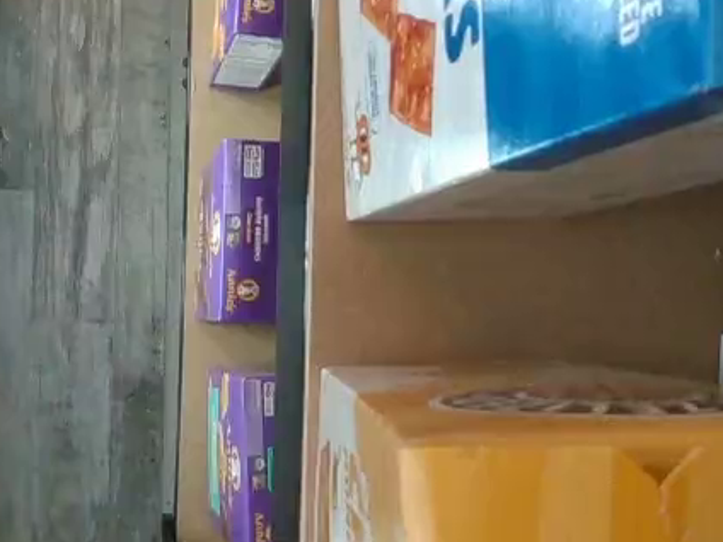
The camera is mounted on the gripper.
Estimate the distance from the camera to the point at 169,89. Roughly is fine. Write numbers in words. one hundred four centimetres
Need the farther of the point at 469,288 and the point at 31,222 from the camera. the point at 31,222
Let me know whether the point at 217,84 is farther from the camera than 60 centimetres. yes
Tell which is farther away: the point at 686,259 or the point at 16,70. the point at 16,70
